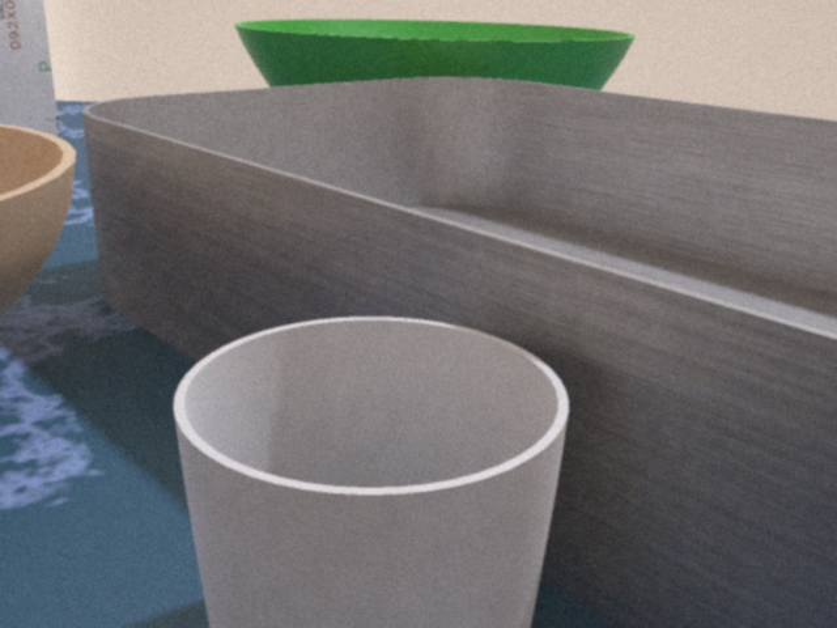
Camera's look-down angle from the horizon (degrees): 21°
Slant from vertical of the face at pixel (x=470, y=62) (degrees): 25°
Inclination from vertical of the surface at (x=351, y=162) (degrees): 0°
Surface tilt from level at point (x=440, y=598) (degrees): 86°
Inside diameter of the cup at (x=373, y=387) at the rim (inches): 2 in
